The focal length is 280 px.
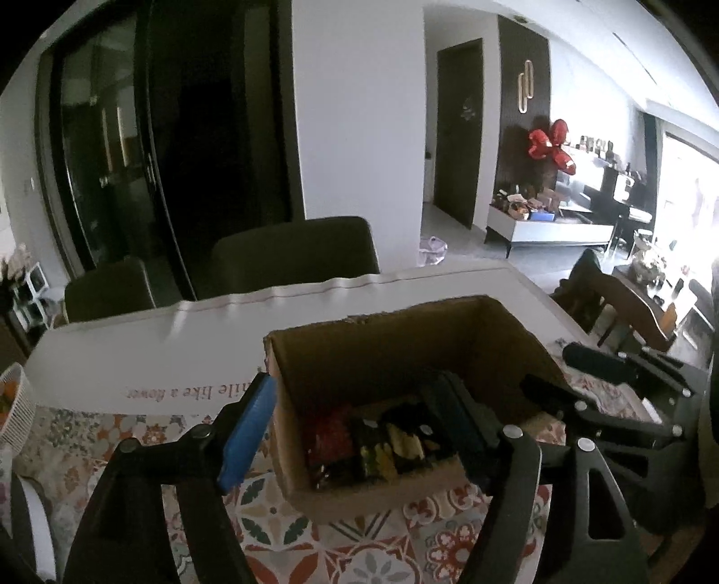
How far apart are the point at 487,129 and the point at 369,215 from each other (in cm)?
176.9

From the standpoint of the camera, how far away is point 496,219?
2163 millimetres

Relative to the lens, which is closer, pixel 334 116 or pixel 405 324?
pixel 405 324

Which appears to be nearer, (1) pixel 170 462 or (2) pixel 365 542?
(1) pixel 170 462

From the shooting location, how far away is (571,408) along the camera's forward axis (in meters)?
0.096

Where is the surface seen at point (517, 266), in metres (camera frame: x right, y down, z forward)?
(1.364, -0.328, 2.043)

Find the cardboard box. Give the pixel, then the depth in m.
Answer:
(405, 342), 0.277 m

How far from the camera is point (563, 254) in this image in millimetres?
2248

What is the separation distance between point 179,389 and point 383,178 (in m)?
1.208

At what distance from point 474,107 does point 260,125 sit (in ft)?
7.313

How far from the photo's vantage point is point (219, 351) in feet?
1.396

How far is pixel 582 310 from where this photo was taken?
0.569 m

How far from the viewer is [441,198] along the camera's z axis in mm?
3162

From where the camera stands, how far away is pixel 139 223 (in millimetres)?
1126

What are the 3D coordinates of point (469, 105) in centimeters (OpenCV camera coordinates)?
(116.9, -205.6, 211.1)

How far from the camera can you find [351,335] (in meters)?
0.254

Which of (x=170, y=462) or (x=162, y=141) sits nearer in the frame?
(x=170, y=462)

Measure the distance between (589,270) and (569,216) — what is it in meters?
2.470
